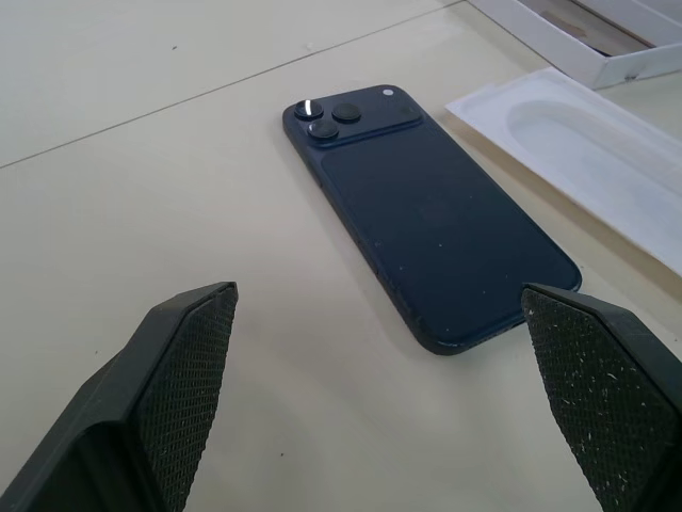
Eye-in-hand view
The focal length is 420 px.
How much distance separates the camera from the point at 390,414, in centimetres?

Roughly 12.8 cm.

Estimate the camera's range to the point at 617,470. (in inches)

Depth: 2.6 in.

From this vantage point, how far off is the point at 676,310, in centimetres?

That's 16.4 cm.

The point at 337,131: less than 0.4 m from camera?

yes

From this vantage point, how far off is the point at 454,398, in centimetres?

Roughly 13.3 cm.

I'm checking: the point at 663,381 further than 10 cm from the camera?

no

